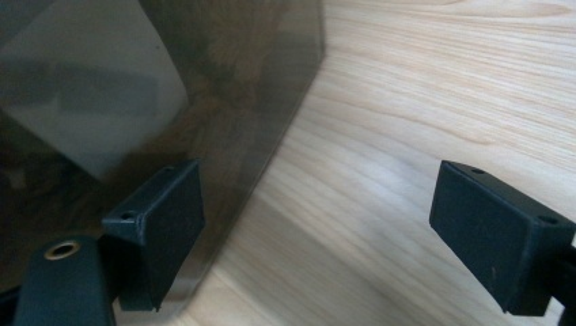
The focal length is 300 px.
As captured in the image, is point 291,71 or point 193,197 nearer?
point 193,197

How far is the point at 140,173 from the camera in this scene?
8.7 centimetres

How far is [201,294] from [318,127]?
0.337 ft

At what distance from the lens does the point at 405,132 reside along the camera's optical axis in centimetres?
14.8

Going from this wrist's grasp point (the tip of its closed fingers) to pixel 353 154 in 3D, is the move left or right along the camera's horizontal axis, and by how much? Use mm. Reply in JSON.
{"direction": "right", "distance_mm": 25}

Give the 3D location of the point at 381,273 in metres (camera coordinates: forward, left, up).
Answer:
(0.121, -0.039, -0.045)

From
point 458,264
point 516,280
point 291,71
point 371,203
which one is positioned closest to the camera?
point 516,280

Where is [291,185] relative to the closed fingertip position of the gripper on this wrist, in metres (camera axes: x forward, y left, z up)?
(0.039, 0.007, -0.003)

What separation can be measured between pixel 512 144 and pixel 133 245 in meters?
0.152

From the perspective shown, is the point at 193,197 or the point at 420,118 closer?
the point at 193,197

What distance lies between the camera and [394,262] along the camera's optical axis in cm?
12.1

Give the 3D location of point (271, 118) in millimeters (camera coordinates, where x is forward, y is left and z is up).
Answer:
(154, 8, 23)

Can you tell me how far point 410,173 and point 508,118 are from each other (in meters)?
0.052

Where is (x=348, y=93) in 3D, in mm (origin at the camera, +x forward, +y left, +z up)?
(169, -35, 41)

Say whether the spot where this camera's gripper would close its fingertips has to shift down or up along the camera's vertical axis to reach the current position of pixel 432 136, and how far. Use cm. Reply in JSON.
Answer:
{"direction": "up", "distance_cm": 2.1}

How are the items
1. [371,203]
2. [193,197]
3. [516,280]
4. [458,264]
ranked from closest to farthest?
[516,280], [193,197], [458,264], [371,203]

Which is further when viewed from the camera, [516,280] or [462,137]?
[462,137]

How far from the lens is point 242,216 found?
0.492 feet

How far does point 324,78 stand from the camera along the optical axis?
18.0 cm

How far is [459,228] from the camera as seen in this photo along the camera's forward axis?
0.281 ft

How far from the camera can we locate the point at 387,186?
13.7 cm

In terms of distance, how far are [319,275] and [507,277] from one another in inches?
2.85

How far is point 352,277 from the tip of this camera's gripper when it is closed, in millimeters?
45

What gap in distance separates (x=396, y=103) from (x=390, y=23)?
0.065 metres

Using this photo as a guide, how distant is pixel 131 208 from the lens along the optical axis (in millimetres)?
68

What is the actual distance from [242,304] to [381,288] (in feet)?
0.196

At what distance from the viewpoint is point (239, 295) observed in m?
0.132
